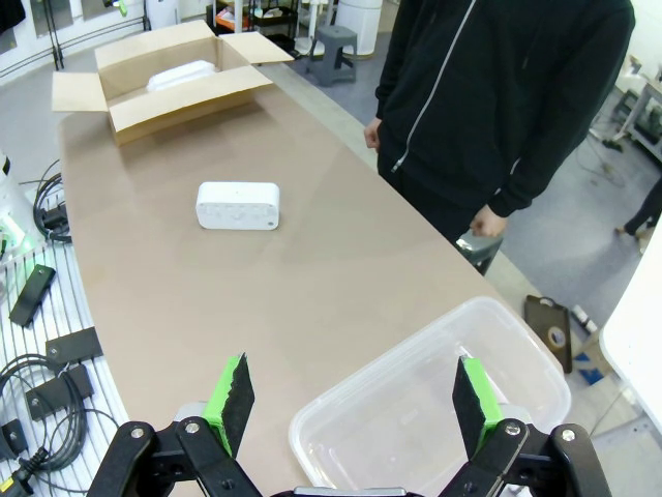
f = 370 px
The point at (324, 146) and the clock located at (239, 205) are 30.0 cm apart.
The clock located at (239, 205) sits 57.9 cm from the camera.
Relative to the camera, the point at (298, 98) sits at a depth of 252.7 cm.
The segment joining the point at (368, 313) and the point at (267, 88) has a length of 68.7 cm.
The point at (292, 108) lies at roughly 87.9 cm from the camera.
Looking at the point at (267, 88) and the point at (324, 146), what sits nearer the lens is the point at (324, 146).
